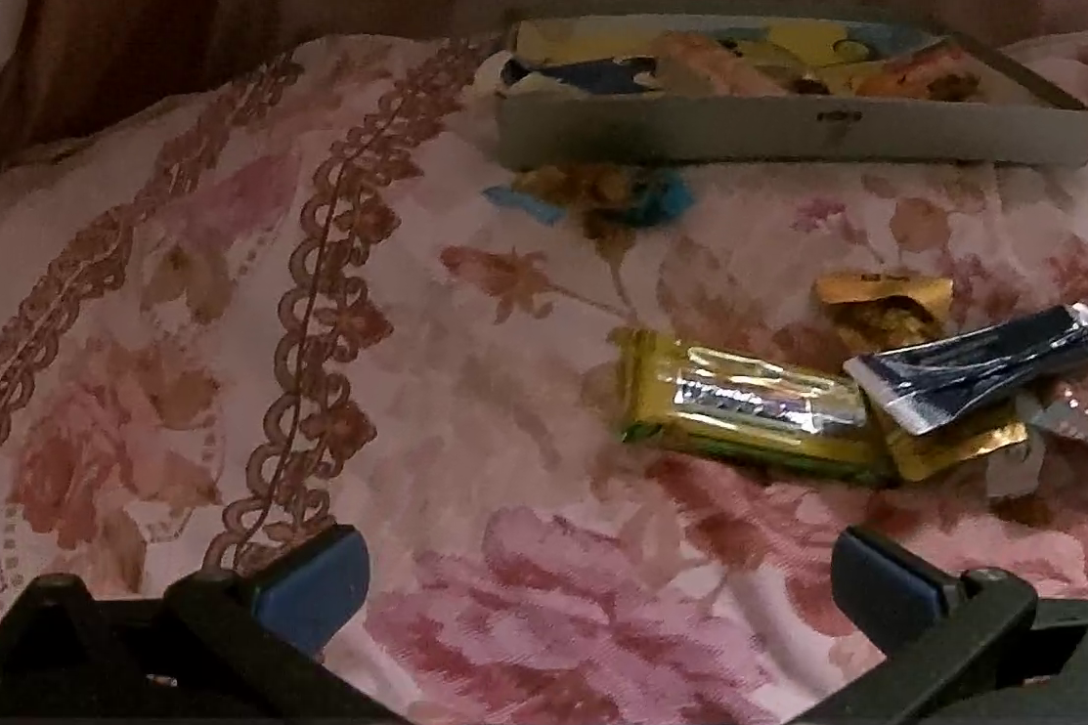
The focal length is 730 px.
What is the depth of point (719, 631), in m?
0.21
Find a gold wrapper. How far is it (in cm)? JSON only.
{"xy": [875, 311], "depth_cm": 30.0}
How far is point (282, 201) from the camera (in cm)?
31.5
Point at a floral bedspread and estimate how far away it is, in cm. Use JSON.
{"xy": [223, 328], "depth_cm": 29.0}
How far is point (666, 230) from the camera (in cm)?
32.1
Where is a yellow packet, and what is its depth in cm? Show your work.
Pixel: (695, 400)
Endpoints: (621, 382), (875, 429)
Apparent size = sqrt((875 - 621)^2 + (429 - 382)^2) = 258 px
True size ≈ 10.3 cm
Depth = focal length * true size / apparent size = 730 * 10.3 / 258 = 29.1 cm
